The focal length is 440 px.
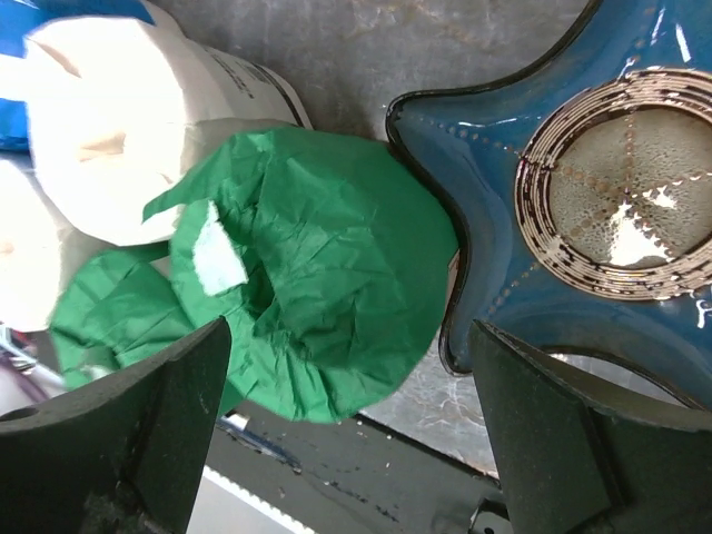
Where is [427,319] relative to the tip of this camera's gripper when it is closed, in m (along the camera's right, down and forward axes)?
(0.029, -0.002, 0.009)

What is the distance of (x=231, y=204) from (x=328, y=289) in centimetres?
4.5

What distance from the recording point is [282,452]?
343 millimetres

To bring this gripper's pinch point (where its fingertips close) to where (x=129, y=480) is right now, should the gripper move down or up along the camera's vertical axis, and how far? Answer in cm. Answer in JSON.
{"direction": "down", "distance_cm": 2.0}

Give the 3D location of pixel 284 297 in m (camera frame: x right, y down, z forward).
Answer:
(-0.024, 0.010, 0.152)

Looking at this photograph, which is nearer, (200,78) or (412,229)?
(412,229)

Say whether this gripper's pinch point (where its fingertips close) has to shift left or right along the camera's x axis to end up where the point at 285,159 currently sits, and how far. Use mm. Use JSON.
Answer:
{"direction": "left", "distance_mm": 22}

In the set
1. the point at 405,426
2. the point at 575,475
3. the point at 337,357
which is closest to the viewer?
the point at 575,475

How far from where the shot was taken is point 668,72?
0.595 ft

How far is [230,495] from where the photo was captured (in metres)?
0.382

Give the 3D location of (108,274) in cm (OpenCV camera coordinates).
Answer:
(-12.3, 0.3, 21.6)

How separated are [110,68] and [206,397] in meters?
0.152

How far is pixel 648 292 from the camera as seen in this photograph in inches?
8.11

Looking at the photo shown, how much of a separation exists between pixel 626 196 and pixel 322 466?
270 mm

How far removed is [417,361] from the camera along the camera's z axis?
155mm

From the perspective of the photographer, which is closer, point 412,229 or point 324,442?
point 412,229

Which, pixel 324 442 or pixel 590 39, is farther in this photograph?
pixel 324 442

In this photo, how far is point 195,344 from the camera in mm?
118

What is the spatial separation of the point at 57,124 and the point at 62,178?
2.6 cm

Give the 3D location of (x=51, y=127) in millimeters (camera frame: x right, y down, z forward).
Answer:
(-147, -69, 210)

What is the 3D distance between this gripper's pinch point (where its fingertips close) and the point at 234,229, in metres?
0.052

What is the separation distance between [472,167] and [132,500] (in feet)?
0.643

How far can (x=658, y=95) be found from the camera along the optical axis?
0.186 meters

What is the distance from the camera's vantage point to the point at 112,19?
0.186 meters

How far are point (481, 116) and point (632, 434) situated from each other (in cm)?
17.8

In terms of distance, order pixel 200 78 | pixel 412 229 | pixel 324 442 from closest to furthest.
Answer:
pixel 412 229 < pixel 200 78 < pixel 324 442

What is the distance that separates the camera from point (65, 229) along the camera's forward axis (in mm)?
239
